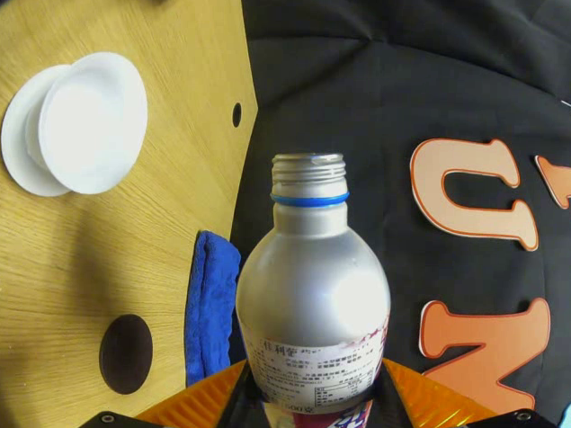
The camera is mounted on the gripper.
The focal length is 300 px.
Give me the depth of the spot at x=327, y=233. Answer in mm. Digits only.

86

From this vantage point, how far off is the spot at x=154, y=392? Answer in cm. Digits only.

26.5

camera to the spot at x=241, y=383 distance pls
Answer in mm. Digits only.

100

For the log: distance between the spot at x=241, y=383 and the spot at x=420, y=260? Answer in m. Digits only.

0.411

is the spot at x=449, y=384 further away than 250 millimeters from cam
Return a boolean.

True

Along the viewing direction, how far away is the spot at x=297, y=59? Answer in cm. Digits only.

59.5

